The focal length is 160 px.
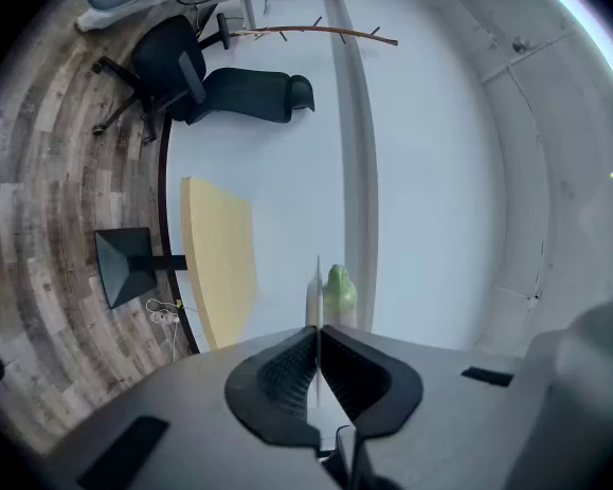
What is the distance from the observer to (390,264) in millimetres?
877

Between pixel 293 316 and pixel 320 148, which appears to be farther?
pixel 293 316

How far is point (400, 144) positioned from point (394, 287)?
87.5 cm

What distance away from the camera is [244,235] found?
32.38 inches

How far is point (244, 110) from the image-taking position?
2.158 feet

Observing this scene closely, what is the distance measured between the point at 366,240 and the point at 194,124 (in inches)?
57.63

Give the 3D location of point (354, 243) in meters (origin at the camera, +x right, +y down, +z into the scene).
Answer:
(0.311, -0.007, 1.015)

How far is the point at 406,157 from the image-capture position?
2.549 feet

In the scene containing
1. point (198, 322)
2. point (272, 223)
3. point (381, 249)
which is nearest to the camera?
point (381, 249)

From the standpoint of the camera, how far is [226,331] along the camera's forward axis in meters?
0.51

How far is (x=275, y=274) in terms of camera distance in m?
1.03

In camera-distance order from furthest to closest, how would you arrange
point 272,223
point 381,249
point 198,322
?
point 198,322
point 272,223
point 381,249

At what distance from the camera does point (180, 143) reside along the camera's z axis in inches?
34.01

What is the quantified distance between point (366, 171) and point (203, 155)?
1079mm

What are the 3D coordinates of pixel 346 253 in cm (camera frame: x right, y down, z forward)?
(26.3, 5.5, 102.4)

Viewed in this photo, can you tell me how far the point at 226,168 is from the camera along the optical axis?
2.988ft

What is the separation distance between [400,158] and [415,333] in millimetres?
1249

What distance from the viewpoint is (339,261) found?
1.03 m

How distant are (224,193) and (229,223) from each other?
0.414 ft

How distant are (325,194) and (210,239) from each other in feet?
2.34

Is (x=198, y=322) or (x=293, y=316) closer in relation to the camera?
(x=293, y=316)

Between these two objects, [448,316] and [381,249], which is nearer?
[381,249]

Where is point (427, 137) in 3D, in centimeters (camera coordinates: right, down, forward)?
(76.3, -69.9, 75.5)
